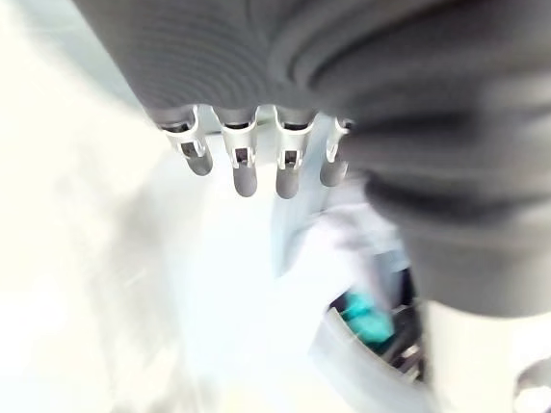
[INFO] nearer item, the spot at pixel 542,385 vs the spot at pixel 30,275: spot at pixel 542,385
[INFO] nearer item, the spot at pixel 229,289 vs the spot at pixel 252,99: spot at pixel 252,99
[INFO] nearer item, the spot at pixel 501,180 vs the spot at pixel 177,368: spot at pixel 501,180
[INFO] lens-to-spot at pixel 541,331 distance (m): 0.102
